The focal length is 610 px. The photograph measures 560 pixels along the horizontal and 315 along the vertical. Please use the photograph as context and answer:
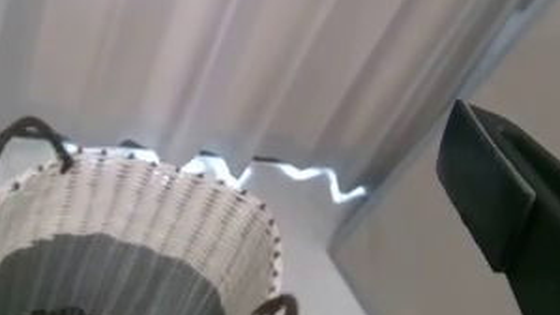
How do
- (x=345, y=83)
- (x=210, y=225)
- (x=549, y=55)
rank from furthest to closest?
1. (x=345, y=83)
2. (x=549, y=55)
3. (x=210, y=225)

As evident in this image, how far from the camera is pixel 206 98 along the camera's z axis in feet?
4.90

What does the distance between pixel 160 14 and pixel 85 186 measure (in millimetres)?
604

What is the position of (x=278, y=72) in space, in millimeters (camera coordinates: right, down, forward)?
(-11, -215, 1520)

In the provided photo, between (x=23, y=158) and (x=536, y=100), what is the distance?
1.08 metres

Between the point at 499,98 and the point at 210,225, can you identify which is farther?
the point at 499,98

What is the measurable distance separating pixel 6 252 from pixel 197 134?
2.803ft

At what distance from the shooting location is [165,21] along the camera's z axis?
1.30m

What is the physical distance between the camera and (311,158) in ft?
5.88

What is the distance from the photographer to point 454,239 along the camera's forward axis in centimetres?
138.8

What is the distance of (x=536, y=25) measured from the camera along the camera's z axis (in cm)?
130.9

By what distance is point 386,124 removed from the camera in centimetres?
176.7

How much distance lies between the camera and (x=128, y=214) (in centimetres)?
86.6

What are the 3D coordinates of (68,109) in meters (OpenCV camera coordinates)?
(-0.493, -0.113, 1.352)

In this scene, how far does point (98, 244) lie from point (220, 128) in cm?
74.3

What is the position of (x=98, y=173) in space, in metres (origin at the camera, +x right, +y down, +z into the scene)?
(-0.245, 0.020, 0.792)

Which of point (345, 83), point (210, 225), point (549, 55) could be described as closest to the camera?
point (210, 225)

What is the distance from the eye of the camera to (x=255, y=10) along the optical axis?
4.494ft

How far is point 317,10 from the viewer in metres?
1.43

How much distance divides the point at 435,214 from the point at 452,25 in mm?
491

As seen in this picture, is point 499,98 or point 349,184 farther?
point 349,184

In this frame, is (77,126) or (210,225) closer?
(210,225)

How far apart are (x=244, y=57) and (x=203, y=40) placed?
4.72 inches
